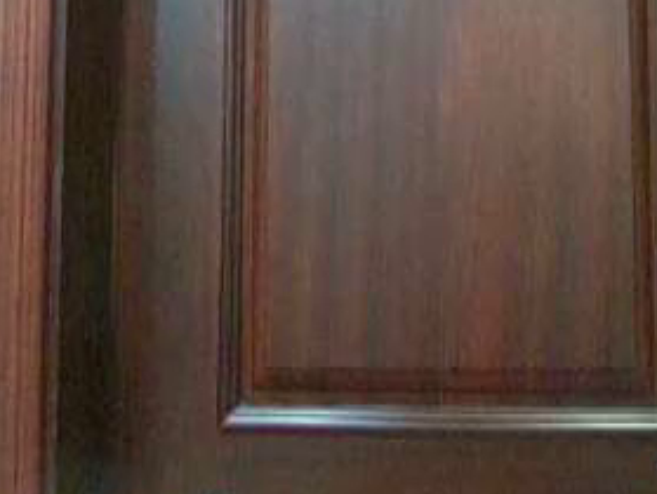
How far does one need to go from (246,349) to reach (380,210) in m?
0.173

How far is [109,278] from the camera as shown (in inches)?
31.34

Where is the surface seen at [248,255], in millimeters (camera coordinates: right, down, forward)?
(-79, 6, 788)

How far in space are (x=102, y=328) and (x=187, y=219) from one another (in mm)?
117

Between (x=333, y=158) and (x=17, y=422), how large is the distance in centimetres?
34.9

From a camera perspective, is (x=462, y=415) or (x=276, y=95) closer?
(x=462, y=415)

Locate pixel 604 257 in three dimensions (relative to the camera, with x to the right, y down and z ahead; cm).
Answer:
(26.7, 0.7, 71.5)

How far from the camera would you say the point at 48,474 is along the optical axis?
2.296ft

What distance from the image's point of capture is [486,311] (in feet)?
2.412

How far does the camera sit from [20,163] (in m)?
0.718

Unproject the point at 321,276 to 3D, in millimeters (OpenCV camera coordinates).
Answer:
(-5, 22, 772)

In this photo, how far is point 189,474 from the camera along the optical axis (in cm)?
77.9

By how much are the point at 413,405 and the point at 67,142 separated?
1.247 ft

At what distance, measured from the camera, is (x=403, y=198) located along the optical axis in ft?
2.496

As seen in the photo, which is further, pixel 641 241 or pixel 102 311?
pixel 102 311

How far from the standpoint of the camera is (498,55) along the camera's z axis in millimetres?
753

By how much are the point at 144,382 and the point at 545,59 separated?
1.555 ft

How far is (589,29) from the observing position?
0.735 metres

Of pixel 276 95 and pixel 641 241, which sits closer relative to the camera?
pixel 641 241

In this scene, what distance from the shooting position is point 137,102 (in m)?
0.822

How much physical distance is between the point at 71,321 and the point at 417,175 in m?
0.349
